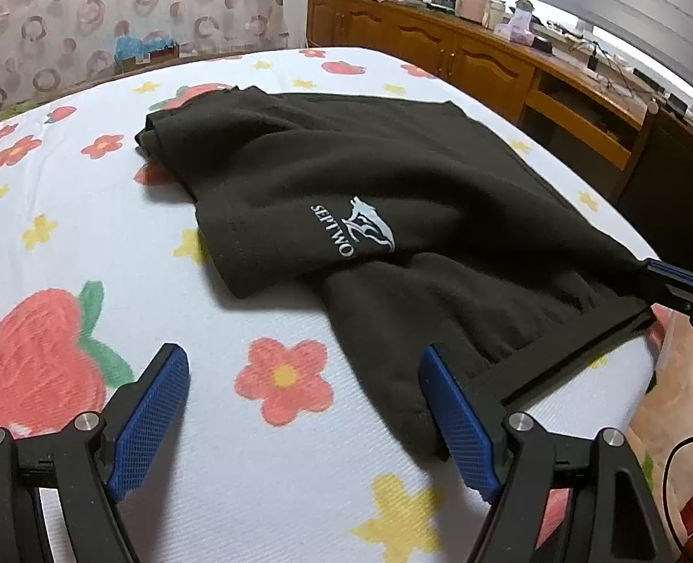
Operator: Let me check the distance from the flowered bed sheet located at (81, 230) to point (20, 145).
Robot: ~0.170 m.
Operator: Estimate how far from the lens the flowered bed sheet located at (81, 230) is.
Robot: ~0.148 m.
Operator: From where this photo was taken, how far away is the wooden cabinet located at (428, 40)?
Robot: ~1.234 m.
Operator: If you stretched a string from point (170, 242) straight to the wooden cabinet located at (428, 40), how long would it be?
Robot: ~1.532 m.
